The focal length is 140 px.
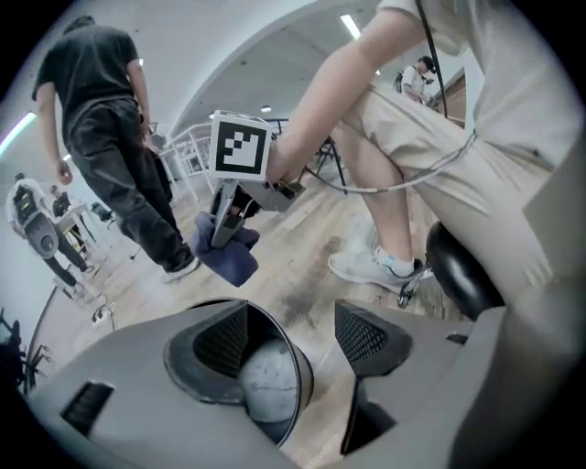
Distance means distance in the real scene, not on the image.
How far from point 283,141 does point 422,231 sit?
2.625ft

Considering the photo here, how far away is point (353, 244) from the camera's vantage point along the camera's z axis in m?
0.591

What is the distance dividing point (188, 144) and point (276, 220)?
1.582 meters

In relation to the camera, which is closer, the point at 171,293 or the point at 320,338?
the point at 320,338

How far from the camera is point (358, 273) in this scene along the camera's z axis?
42.9 centimetres

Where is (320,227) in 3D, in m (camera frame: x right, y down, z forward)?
(0.138, -0.037, 0.716)

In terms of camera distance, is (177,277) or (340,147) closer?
(340,147)

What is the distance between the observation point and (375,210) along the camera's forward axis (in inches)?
13.07

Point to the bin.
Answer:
(271,385)

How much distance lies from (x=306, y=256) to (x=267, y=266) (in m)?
0.166

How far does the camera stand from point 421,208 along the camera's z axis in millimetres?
720

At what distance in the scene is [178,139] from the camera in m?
0.995

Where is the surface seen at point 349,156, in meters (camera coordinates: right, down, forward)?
(0.127, -0.180, 0.279)

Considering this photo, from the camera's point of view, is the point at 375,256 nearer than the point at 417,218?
Yes

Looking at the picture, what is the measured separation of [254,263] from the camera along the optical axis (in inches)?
9.46

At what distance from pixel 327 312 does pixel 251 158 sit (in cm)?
42.7

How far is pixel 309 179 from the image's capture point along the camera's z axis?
1.310m

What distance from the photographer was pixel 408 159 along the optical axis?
0.670 feet
